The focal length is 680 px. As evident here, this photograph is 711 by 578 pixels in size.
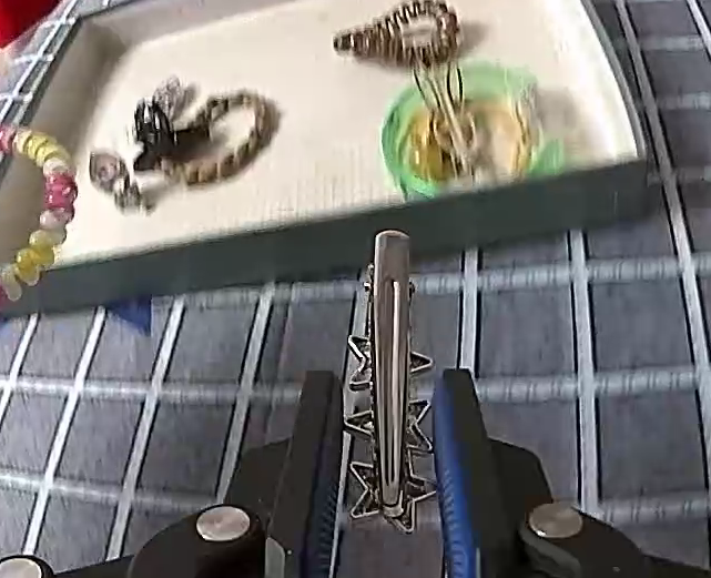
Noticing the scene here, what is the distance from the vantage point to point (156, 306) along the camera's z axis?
27.6 cm

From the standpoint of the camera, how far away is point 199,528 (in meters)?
0.076

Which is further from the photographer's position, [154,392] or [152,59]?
[152,59]

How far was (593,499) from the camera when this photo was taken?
188 millimetres

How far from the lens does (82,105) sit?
0.376 metres

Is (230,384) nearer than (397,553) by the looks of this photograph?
No

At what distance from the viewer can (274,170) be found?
0.299 m

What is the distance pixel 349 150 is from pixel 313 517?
231 mm

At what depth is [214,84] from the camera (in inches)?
13.77

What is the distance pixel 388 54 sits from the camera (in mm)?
311

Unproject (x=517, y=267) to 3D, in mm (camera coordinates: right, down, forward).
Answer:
(58, -7, 241)

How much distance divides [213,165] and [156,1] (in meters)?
0.155

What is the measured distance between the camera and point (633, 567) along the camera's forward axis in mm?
65

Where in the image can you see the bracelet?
(36, 220)

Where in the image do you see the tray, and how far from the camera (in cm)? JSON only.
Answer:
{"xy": [291, 242], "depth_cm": 24.3}

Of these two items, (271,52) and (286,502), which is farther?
(271,52)

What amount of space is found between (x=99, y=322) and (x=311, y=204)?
0.105m

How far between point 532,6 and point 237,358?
0.231 metres

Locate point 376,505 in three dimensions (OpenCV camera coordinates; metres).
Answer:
(0.004, 0.042, 0.127)
